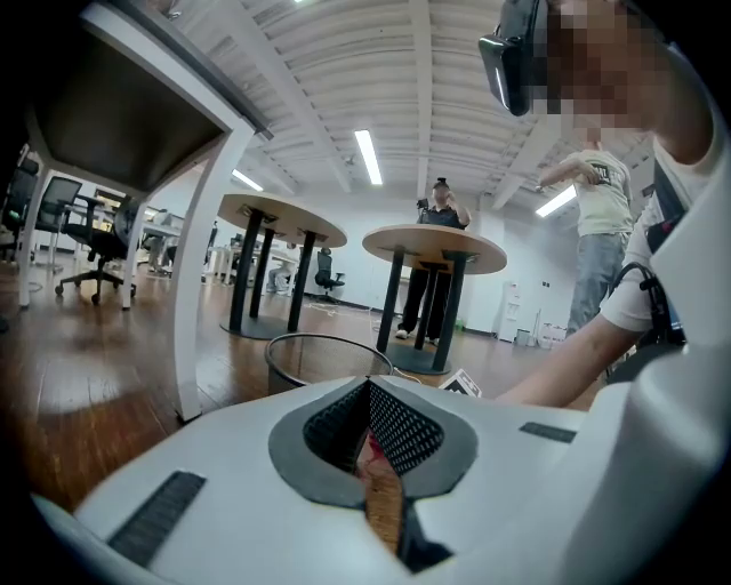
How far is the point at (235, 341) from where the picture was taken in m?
0.78 metres.
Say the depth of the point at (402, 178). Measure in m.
3.42 metres.
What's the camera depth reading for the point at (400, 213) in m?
3.64 metres.
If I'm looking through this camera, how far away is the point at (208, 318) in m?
0.96 metres.
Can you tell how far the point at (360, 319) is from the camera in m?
2.42 metres.
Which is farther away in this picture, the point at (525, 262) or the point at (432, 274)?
The point at (525, 262).
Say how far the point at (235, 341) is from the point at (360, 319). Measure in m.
1.76 metres.
